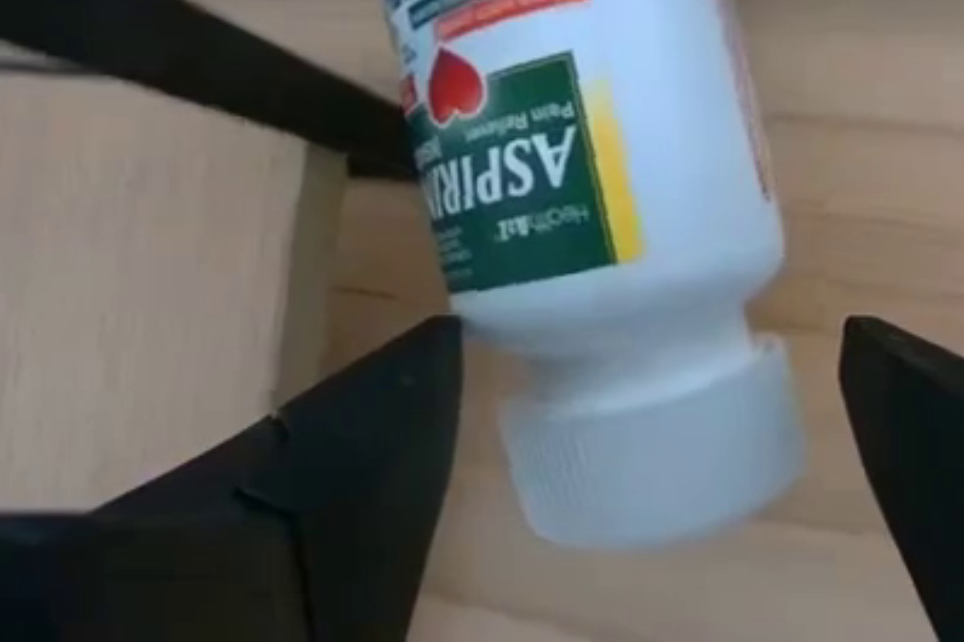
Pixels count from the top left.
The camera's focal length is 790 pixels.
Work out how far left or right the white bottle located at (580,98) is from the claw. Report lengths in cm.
Left 1.1 centimeters

